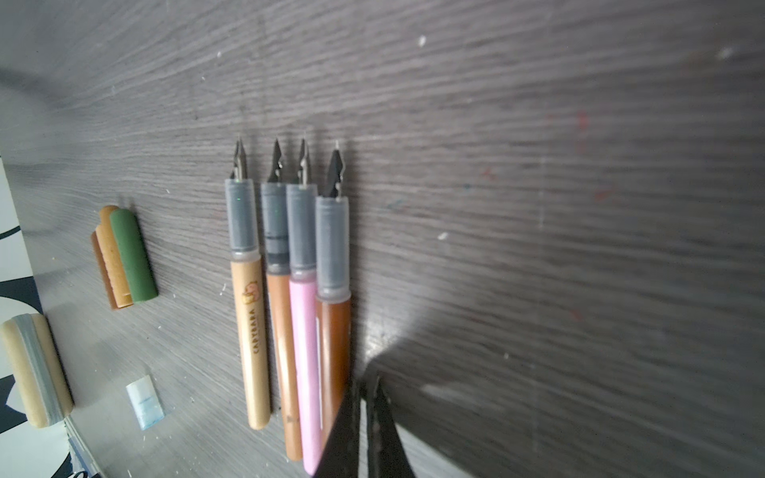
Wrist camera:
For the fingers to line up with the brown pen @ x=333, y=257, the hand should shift 0.009 m left.
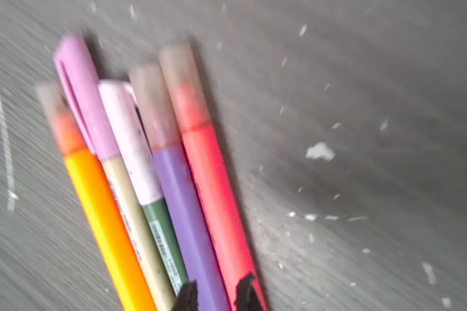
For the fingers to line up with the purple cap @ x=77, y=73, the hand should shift 0.066 m left.
